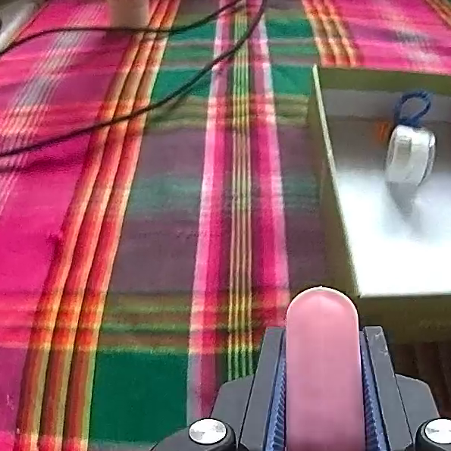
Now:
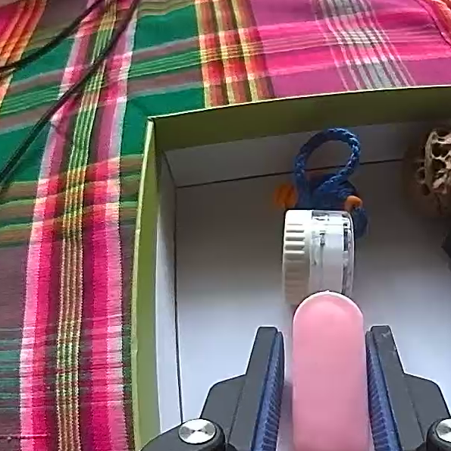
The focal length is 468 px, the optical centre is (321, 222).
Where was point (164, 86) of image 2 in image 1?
[297, 62]
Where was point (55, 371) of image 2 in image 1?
[232, 196]
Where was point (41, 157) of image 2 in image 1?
[209, 86]
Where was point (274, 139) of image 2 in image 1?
[383, 92]
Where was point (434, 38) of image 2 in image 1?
out of view
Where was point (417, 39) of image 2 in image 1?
out of view
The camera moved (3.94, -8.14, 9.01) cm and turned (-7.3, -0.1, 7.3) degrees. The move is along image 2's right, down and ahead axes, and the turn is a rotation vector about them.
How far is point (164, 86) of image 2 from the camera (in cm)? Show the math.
In image 1: (297, 62)
Lens distortion: too large to triangulate
Estimated depth ≈ 19.8 cm
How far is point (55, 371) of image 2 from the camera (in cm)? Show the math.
In image 1: (232, 196)
Lens distortion: too large to triangulate
Estimated depth ≈ 12.5 cm
